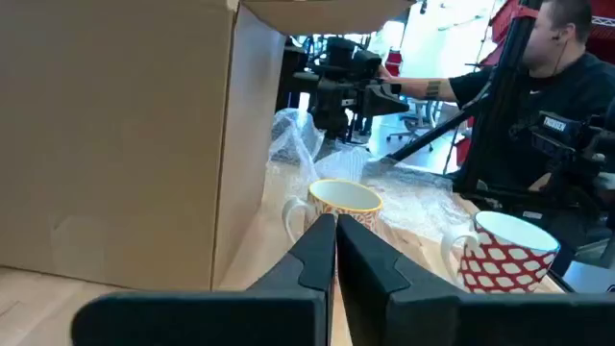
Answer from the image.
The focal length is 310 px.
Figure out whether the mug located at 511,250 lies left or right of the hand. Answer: right
